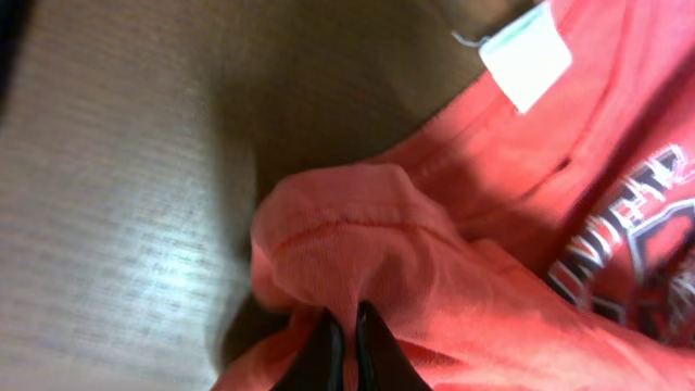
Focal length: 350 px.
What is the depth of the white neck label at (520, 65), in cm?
15.9
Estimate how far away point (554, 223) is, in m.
0.18
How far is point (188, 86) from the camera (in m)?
0.12
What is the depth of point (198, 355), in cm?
14.6
